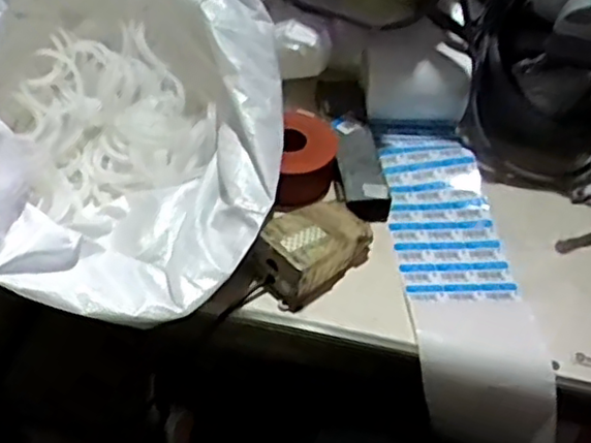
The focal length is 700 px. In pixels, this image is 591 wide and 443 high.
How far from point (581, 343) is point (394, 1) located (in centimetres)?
46.4

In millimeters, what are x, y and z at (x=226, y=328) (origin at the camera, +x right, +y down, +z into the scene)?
(-62, 97, 636)

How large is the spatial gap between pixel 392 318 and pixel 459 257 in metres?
0.105

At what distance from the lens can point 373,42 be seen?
0.792m

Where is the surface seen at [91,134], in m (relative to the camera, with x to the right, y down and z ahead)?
(-0.216, -0.092, 0.745)

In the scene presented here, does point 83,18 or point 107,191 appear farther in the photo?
point 83,18

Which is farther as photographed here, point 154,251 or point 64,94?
point 64,94

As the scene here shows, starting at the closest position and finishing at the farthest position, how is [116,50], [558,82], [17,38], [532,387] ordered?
[532,387]
[17,38]
[116,50]
[558,82]

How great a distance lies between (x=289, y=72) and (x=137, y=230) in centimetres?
27.2

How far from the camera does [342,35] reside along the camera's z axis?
2.643 feet

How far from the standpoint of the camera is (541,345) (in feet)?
2.008

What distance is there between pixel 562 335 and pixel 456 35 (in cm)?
36.7

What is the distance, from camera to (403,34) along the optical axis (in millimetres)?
795

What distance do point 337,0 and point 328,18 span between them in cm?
3.3

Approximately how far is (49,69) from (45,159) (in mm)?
129

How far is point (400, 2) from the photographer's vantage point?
0.858 metres

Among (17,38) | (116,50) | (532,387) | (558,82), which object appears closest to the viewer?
(532,387)

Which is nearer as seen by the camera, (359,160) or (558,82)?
(359,160)

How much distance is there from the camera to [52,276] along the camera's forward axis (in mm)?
551

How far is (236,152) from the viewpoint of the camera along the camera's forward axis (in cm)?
63.8

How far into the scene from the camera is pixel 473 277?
65.6cm

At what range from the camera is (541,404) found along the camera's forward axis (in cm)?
59.5

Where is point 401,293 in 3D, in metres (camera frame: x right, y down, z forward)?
(0.096, 0.066, 0.639)
